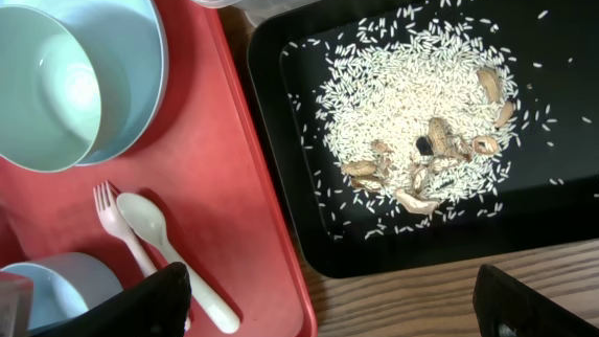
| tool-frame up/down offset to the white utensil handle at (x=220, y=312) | 18.4cm down |
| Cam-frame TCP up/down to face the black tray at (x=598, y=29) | up |
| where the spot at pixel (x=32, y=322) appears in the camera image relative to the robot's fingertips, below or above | below |
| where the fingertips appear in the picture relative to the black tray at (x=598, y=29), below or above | below |
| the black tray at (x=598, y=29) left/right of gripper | right |
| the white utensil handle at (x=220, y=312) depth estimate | 30.4cm |
